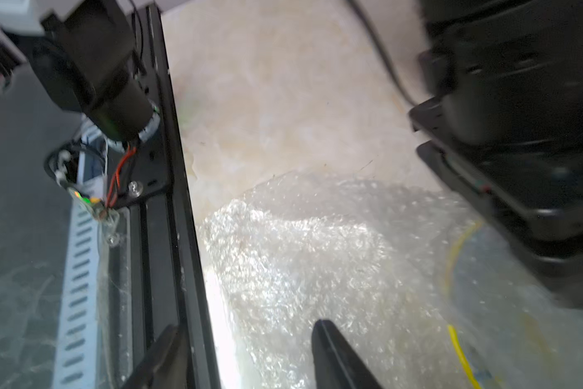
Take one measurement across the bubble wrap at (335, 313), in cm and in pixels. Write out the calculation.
True size ≈ 16.2 cm
Endpoints: (214, 330), (438, 300)
Size in the image = √((438 − 214)² + (330 − 300)²) = 226 px
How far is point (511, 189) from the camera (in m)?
0.111
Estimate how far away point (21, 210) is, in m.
0.347
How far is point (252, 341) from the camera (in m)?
0.206
